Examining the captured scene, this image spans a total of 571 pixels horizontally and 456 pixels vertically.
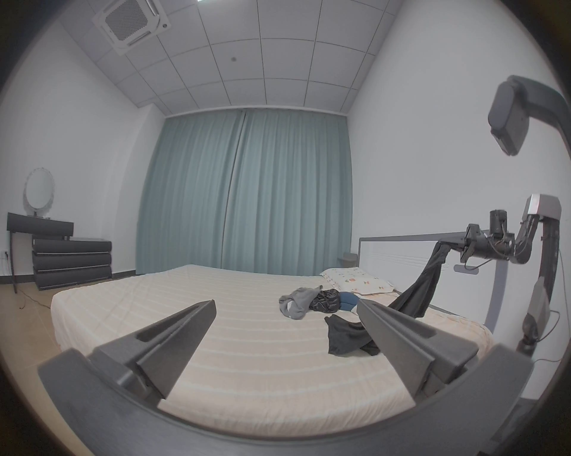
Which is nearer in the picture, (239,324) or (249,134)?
(239,324)

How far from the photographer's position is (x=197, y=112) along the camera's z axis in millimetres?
2124

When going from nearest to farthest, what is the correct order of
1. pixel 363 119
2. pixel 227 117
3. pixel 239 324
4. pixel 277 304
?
pixel 239 324 < pixel 277 304 < pixel 363 119 < pixel 227 117

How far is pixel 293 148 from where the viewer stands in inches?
82.04

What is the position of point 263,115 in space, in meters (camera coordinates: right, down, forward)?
(-0.342, -1.813, 2.131)

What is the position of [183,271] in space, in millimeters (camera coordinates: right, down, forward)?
(-967, 415, 1282)

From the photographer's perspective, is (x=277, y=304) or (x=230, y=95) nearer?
(x=277, y=304)

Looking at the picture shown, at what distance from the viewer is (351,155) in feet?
6.772

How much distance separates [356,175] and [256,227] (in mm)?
1506

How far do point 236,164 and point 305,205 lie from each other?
1.120 m

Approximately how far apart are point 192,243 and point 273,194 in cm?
129.5

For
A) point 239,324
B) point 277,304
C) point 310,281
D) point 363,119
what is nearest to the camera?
point 239,324

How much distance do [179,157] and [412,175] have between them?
116.62 inches

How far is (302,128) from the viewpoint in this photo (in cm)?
212.5

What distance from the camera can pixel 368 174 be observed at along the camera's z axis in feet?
5.234

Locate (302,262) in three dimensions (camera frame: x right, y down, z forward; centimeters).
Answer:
(22.9, 44.7, 193.4)

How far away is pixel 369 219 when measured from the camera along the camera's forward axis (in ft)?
5.119

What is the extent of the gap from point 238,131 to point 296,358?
2.656m

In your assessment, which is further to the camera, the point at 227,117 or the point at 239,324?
the point at 227,117

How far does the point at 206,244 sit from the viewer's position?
190.7cm

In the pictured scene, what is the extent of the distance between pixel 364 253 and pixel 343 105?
7.392ft

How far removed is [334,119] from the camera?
2161 millimetres

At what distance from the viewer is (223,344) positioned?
1.404ft
